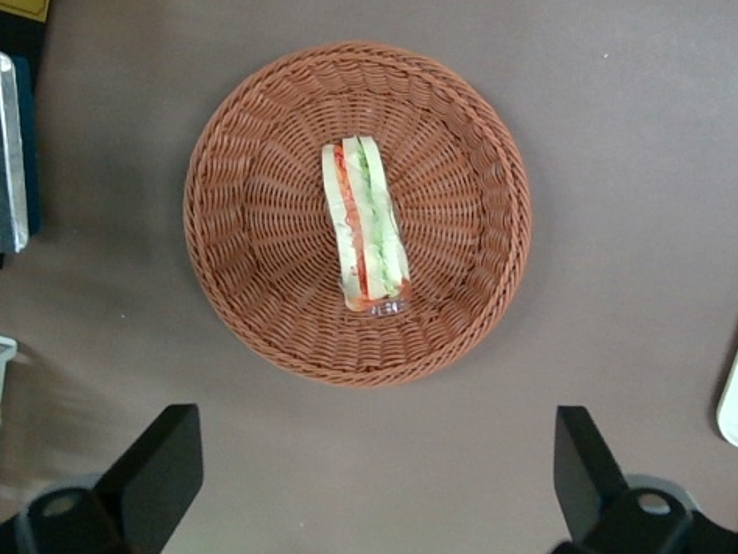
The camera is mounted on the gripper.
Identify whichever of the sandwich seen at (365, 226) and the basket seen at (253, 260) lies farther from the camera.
basket

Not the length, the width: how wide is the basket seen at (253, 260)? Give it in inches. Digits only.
11.5

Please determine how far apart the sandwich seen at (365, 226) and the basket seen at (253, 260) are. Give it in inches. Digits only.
5.9

